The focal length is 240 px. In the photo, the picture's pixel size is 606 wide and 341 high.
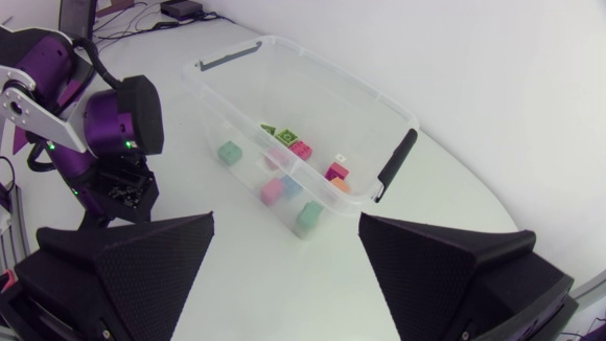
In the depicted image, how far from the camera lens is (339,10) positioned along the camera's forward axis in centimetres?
53.6

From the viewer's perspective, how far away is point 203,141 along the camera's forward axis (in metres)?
0.42

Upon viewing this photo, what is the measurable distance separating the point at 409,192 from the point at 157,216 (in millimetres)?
457

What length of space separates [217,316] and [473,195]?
0.60 metres

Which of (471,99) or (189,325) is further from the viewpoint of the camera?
(471,99)

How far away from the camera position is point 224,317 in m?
0.26

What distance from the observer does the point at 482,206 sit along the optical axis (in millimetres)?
468

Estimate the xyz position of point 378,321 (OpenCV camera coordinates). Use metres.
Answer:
(0.115, 0.225, 0.290)

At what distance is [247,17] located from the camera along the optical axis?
0.74 meters

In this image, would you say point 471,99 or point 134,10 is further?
point 134,10

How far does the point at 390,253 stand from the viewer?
79 millimetres

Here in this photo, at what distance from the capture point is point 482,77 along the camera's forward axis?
15.75 inches

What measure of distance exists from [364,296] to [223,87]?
386 millimetres

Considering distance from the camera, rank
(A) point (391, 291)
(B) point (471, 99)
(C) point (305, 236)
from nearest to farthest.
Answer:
(A) point (391, 291) < (C) point (305, 236) < (B) point (471, 99)

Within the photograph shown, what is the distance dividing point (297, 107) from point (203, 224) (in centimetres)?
34.5

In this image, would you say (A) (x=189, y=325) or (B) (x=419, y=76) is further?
(B) (x=419, y=76)

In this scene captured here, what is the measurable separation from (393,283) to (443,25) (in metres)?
0.56

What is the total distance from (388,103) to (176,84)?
49.1 cm

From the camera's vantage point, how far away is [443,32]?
403mm

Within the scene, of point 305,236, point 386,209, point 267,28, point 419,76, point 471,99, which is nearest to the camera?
point 305,236

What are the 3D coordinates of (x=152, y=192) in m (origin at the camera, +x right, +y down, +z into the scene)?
(-0.142, 0.023, 0.192)

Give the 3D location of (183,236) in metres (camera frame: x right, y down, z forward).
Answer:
(-0.041, 0.023, 0.073)

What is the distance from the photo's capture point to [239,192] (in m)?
0.37
